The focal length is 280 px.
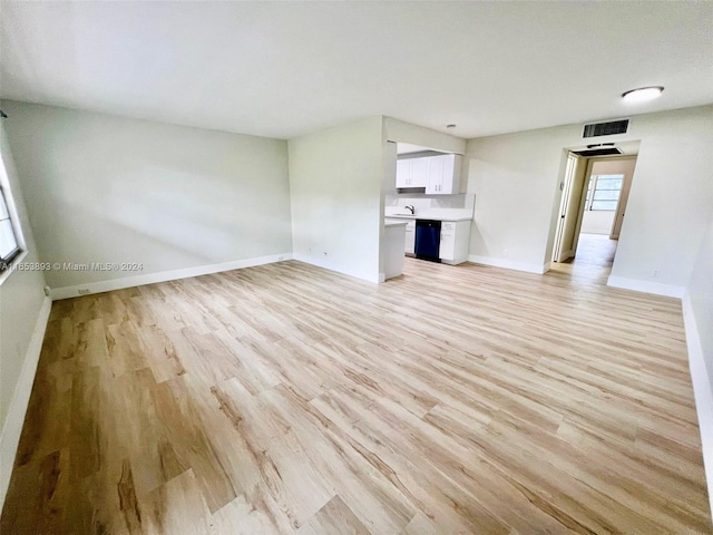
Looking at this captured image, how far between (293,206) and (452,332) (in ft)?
14.2

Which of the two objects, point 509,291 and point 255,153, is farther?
point 255,153

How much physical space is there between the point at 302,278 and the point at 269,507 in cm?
371

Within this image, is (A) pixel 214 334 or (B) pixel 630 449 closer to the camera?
(B) pixel 630 449

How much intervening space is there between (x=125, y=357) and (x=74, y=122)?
3.31 meters

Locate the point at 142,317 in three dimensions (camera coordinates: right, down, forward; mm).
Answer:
(-2487, 575, 3211)

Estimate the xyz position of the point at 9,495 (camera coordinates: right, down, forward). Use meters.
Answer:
(-1.62, 1.06, 1.29)

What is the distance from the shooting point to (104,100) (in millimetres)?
3248

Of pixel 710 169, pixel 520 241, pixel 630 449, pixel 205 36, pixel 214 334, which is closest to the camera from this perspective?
pixel 630 449

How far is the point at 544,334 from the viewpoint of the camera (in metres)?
2.84

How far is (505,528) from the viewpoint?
118 cm

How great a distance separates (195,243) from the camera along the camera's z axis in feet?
15.8

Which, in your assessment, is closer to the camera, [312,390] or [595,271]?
[312,390]

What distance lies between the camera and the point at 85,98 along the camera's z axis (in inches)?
124

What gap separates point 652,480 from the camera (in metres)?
1.38

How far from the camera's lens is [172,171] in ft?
14.4

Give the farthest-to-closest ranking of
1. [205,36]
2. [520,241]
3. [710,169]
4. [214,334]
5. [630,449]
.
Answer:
[520,241] > [710,169] > [214,334] > [205,36] > [630,449]

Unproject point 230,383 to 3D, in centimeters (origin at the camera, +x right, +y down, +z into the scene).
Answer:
(-96, 88, 210)

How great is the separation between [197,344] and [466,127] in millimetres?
4919

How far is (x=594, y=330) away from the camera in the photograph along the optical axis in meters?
2.93

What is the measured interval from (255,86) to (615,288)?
5.66m

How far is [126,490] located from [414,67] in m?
3.42

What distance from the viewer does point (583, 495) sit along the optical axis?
132 centimetres
